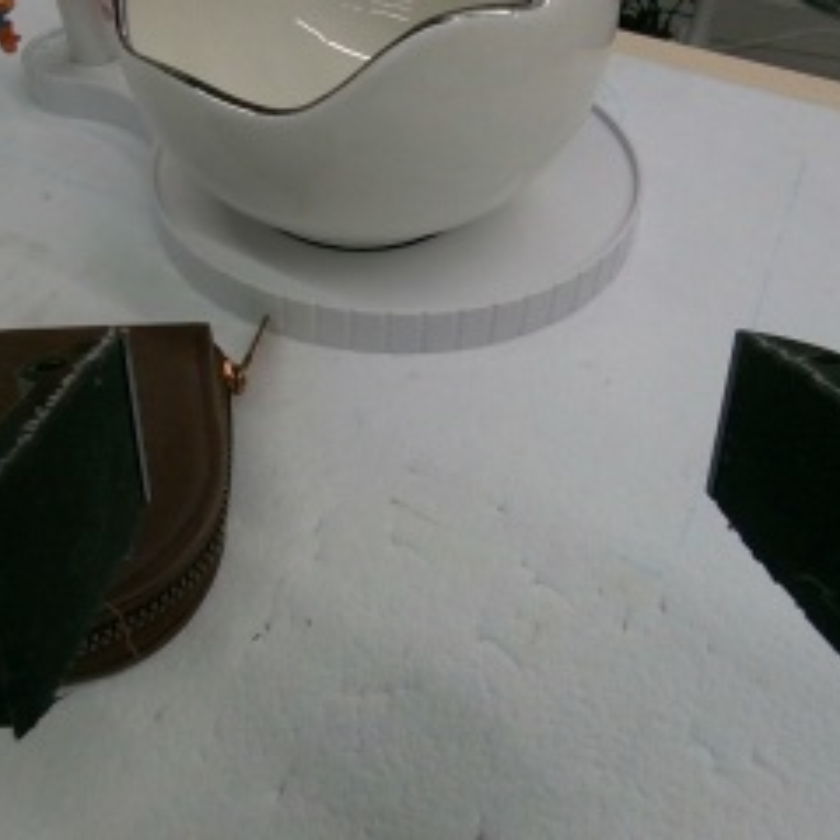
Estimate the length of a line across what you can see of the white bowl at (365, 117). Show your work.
Actual size ≈ 10.9 cm
Opposite edges: (152, 124), (579, 124)
Apparent size = 579 − 152 = 427 px
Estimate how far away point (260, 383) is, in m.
0.210
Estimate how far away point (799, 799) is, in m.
0.141
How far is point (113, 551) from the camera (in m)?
0.097
